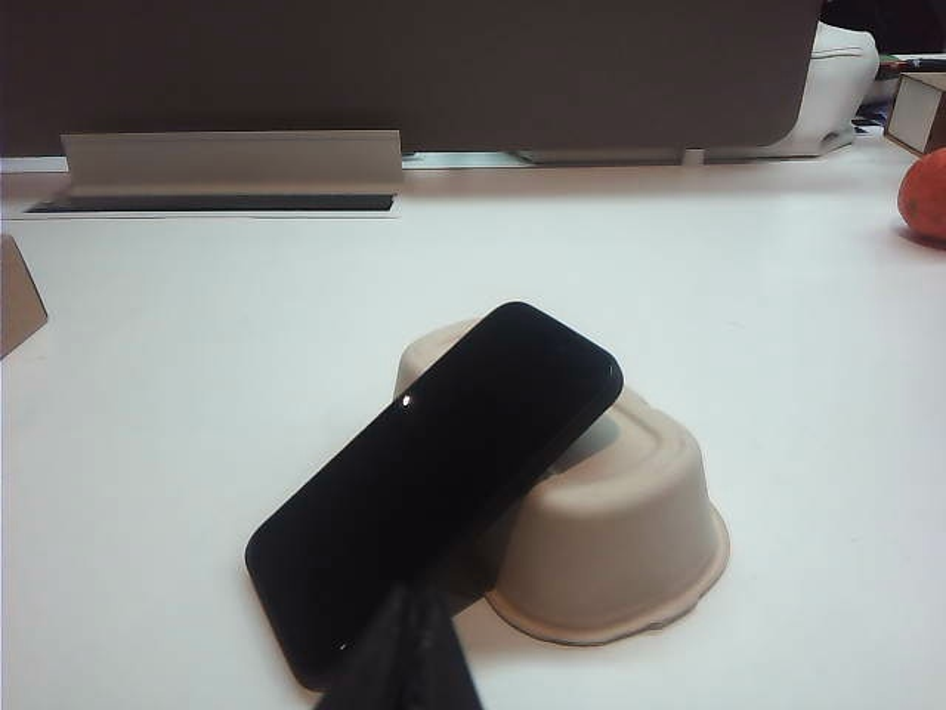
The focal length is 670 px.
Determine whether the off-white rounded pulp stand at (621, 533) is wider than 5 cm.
yes
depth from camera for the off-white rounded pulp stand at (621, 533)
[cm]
approximately 24.7 cm
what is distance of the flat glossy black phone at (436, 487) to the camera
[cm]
approximately 25.2 cm
